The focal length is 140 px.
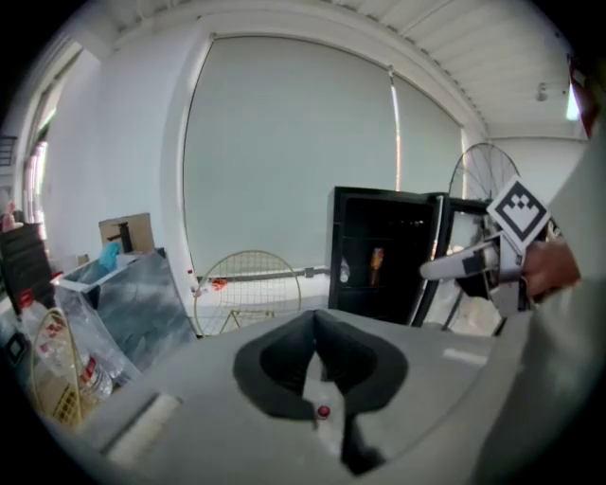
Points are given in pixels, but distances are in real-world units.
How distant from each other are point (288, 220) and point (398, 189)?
3.437 feet

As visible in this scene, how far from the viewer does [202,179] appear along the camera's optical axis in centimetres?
78.3

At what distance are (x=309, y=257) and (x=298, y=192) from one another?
508 mm

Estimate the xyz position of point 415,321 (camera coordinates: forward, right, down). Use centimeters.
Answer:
(45.5, 42.7, 33.1)

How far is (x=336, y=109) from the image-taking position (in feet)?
2.82

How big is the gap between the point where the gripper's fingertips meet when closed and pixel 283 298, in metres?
0.99

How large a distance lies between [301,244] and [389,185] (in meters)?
0.94

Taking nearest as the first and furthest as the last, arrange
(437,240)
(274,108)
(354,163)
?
(437,240) → (274,108) → (354,163)

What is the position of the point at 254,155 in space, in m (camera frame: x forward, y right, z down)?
(0.834, -0.368, -0.560)

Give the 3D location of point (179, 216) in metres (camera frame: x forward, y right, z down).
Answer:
(0.766, -0.883, -0.161)

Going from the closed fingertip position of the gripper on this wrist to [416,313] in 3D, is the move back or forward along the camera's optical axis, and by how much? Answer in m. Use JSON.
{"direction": "forward", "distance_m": 0.353}

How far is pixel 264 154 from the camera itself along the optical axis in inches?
33.44

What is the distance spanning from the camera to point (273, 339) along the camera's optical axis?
2.58 inches

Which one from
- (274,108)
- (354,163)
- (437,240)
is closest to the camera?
(437,240)

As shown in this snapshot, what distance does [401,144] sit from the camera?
1057 mm

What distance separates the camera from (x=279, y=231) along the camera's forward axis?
1.03m

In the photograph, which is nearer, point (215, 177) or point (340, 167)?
point (215, 177)

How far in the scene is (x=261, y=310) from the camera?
35.88 inches

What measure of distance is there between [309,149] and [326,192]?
0.34m

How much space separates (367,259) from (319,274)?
1.779 feet

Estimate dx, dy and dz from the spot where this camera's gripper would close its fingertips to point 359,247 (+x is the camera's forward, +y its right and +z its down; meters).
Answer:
(0.639, 0.260, -0.012)

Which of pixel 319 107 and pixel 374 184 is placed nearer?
pixel 319 107

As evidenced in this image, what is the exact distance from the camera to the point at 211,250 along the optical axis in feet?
3.04

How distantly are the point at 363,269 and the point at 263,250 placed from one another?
70.3cm

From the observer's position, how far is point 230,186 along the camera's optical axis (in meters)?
0.85

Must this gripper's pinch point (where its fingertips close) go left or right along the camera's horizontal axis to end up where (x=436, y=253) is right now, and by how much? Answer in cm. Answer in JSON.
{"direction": "right", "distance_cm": 42.3}

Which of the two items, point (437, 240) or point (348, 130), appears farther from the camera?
point (348, 130)
